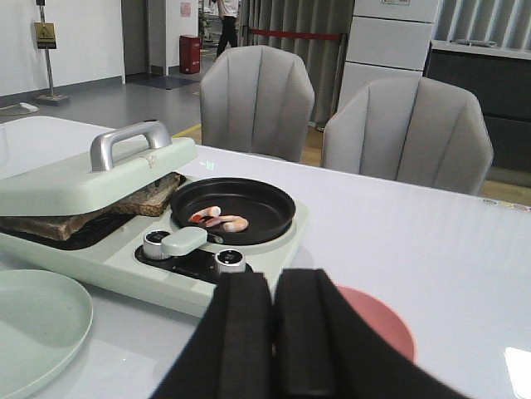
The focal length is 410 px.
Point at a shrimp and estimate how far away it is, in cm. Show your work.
Location: (212, 211)
Endpoints: (188, 219), (220, 210)
Span in the image = sqrt((220 - 188)^2 + (219 - 210)^2) = 33 px
True span: about 4.1 cm
Distance from the camera = focal length * true span / span in the image = 410 * 4.1 / 33 = 50.9 cm
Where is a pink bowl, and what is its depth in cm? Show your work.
Location: (373, 311)
Endpoints: (351, 287), (415, 352)
Span in the image = sqrt((415 - 351)^2 + (352 - 287)^2) = 91 px
True span: about 8.8 cm
Distance from the camera = focal length * true span / span in the image = 410 * 8.8 / 91 = 39.6 cm
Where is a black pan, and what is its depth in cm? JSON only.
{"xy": [253, 199], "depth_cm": 60.2}
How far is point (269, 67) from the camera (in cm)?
178.2
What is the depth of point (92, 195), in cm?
42.1
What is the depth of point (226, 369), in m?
0.080
